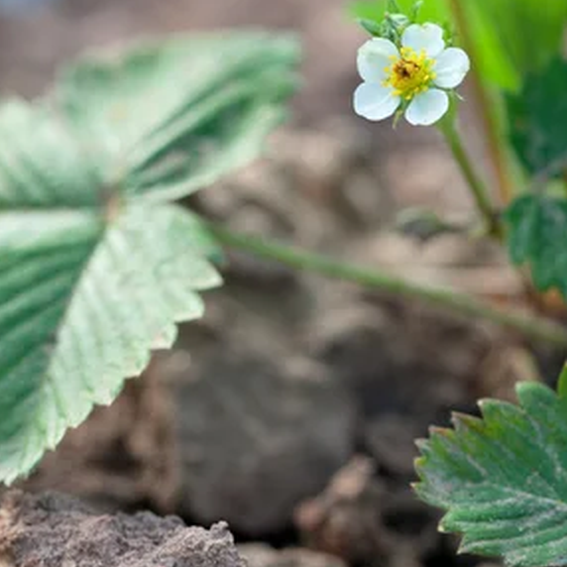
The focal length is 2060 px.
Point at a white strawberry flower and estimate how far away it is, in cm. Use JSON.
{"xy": [409, 76], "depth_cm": 29.3}
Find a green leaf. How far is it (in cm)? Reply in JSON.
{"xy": [560, 474], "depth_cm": 30.1}
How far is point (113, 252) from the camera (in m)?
0.342
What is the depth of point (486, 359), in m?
0.392
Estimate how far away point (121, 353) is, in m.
0.317
